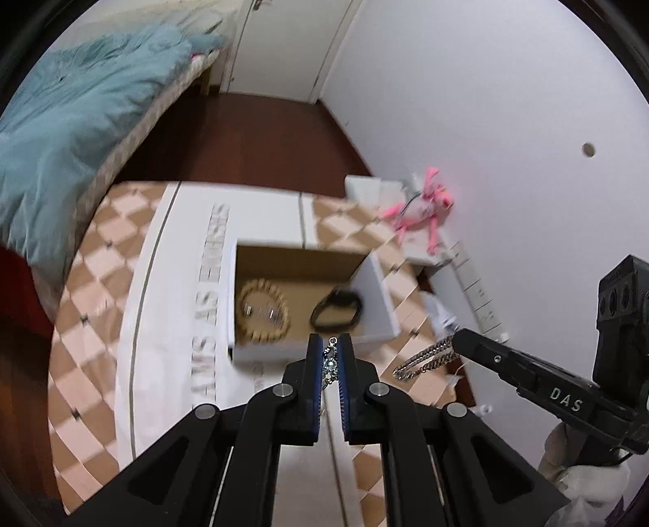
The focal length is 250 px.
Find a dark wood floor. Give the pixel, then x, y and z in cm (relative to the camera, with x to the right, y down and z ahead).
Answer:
(260, 132), at (-42.5, -87.9, 147.8)

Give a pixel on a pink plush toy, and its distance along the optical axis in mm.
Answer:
(420, 210), 903 mm

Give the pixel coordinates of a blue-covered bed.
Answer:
(72, 111)

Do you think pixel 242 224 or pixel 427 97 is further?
pixel 427 97

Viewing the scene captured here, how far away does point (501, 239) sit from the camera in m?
0.691

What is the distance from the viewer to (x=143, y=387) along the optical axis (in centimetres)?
19.6

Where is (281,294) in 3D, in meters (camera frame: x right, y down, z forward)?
(-0.056, 0.041, 0.327)

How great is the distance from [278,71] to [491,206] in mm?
2109

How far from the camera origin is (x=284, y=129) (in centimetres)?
160.6

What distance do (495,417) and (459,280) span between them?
555 millimetres

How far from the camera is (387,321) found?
0.283 m

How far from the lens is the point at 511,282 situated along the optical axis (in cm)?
65.2

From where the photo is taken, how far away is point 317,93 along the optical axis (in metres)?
2.052

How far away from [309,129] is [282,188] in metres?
0.846

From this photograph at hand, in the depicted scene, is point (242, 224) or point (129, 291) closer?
point (129, 291)

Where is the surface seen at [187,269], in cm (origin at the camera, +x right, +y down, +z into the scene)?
(-18.3, 0.6, 30.1)

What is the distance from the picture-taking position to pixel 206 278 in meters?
0.304

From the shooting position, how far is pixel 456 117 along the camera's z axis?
2.633 ft

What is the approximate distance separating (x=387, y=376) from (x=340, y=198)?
3.658 feet

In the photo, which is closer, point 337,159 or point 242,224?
point 242,224
